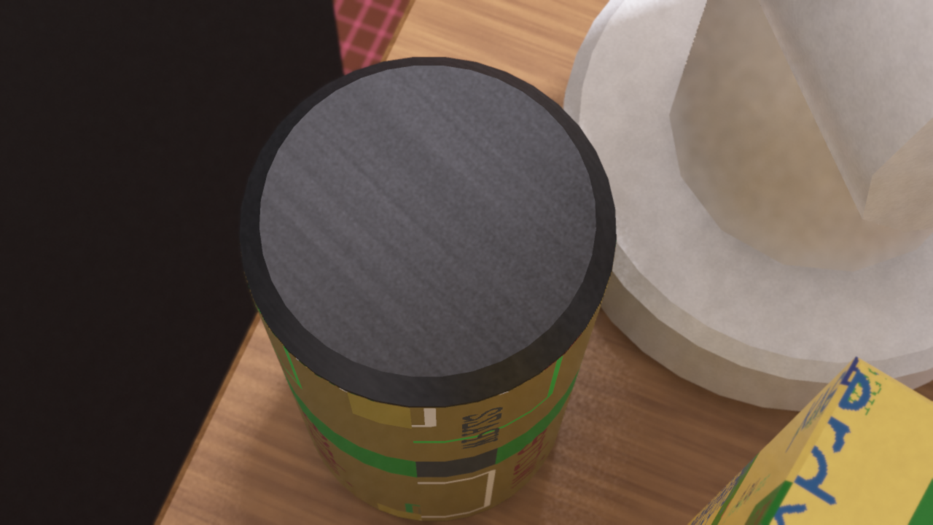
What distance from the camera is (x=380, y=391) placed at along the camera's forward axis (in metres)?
0.22

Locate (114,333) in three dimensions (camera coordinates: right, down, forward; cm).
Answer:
(-22.5, 4.5, 86.2)

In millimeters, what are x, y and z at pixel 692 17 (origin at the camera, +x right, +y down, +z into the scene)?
(58, -63, 346)

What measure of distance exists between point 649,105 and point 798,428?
179 mm

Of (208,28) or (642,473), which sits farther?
(208,28)

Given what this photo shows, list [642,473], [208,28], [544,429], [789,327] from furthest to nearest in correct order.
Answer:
[208,28], [642,473], [789,327], [544,429]

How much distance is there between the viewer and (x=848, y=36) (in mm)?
198

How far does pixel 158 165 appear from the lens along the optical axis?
2.714ft

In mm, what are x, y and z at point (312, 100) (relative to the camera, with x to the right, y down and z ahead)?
(-28, -29, 242)

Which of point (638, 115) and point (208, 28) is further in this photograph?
point (208, 28)

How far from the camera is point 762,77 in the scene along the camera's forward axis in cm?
26.7

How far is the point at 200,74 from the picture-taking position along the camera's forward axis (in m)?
0.84

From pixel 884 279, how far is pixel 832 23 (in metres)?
0.14

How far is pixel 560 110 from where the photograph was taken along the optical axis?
0.24 m

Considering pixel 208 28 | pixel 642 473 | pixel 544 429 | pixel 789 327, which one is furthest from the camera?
pixel 208 28

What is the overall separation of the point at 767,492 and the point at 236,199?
0.87 meters

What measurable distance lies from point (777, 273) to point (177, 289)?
2.253ft

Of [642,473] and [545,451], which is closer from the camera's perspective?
[545,451]

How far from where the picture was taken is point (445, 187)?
0.768ft

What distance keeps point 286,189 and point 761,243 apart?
13.3cm

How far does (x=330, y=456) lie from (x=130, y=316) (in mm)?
605

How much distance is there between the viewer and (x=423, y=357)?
0.22 metres

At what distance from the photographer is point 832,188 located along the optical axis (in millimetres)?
281
